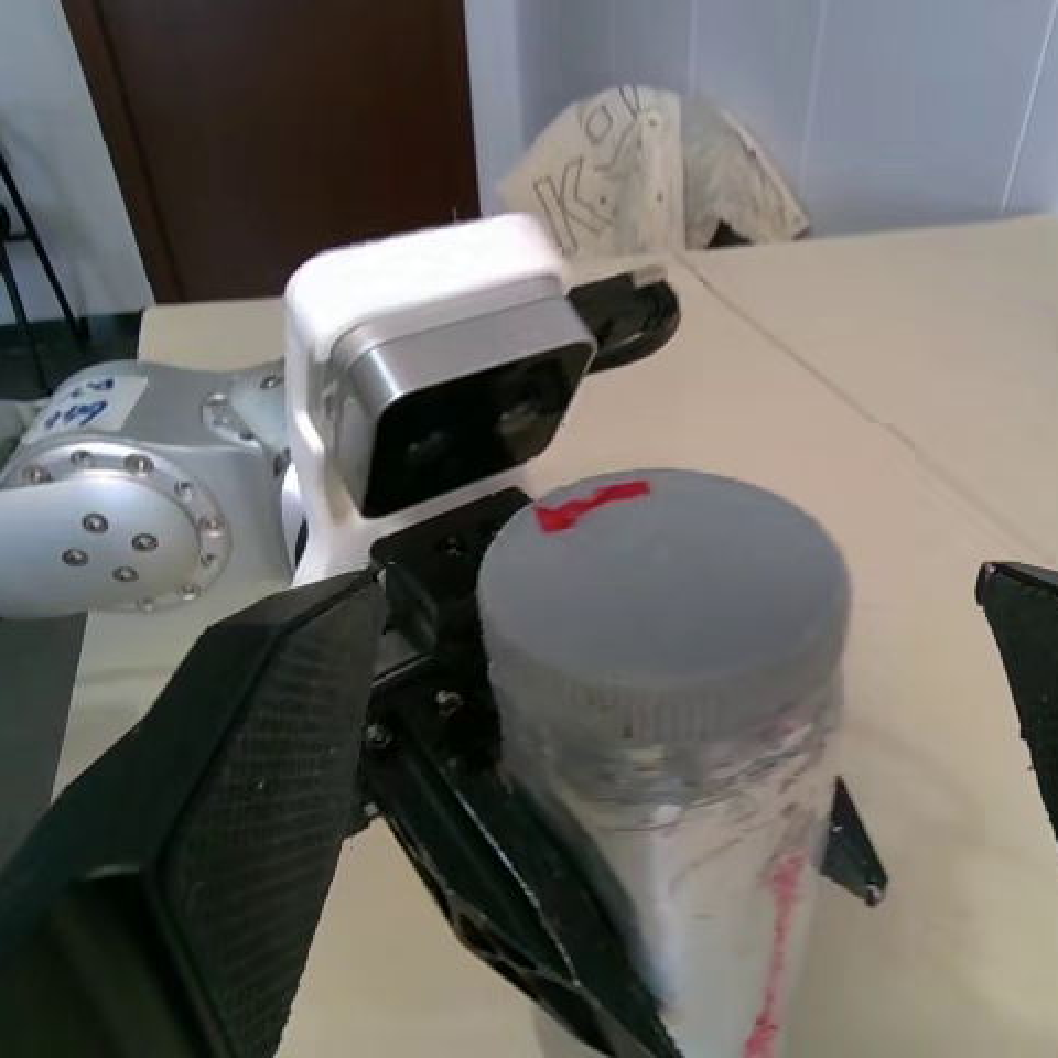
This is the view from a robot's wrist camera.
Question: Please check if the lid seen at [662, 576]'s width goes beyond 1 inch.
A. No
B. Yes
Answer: B.

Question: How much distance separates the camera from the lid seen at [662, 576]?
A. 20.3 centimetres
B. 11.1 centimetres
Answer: B.

